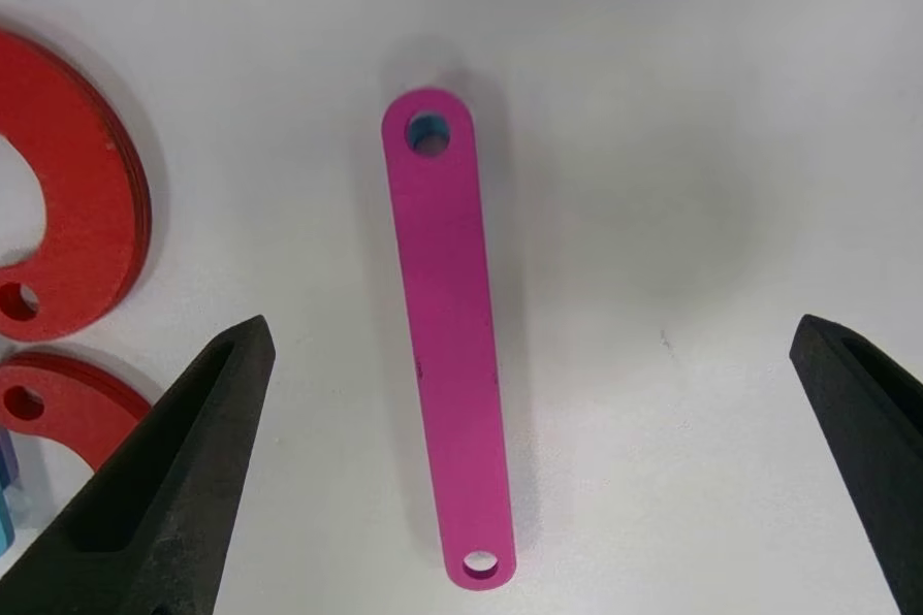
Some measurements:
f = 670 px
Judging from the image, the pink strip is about 13.1 centimeters long.
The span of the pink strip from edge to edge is 2.0 centimeters.
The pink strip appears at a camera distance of 16.0 centimeters.
